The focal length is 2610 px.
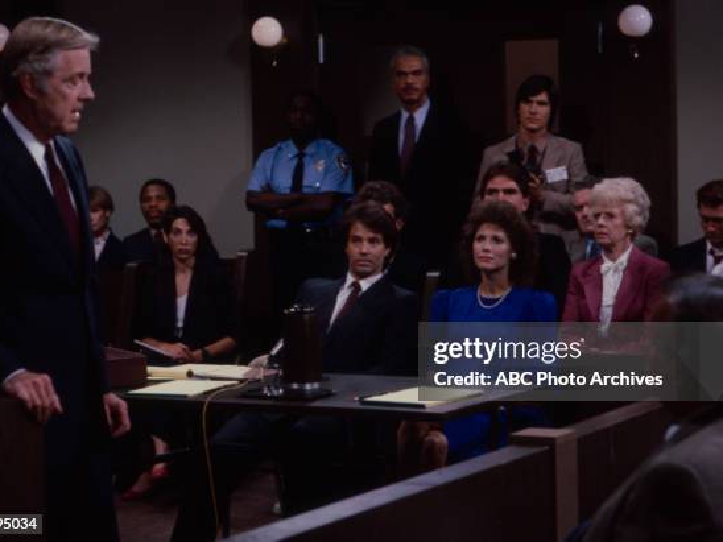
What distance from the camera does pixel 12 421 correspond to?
449cm

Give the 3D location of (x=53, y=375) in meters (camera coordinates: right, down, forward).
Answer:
(-0.60, 0.20, 5.05)

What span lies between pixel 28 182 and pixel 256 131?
9.70 meters

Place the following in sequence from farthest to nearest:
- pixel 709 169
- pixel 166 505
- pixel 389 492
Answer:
pixel 709 169, pixel 166 505, pixel 389 492

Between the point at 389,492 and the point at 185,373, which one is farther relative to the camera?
the point at 185,373

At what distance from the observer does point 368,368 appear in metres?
8.62

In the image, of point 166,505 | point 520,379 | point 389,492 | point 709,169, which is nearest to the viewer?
point 389,492

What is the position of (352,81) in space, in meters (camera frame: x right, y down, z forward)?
(-0.05, -1.08, 14.86)

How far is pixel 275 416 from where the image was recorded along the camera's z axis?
8.46m

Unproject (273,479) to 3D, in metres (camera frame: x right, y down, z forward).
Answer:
(-0.37, 0.87, 10.93)

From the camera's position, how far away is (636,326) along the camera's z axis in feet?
29.3

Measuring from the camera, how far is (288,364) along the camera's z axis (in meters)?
7.33

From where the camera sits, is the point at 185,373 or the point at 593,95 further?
the point at 593,95

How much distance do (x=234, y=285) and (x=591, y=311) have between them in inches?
121

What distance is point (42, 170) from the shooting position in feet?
16.8

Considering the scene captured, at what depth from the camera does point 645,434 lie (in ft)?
16.0

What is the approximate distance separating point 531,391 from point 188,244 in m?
4.16

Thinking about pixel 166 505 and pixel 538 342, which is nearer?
pixel 538 342

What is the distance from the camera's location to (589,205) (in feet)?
32.9

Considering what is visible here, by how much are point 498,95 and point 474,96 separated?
0.44 feet

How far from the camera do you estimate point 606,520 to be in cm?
349

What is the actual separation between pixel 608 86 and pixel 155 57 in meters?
3.09

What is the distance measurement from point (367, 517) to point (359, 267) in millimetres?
5350
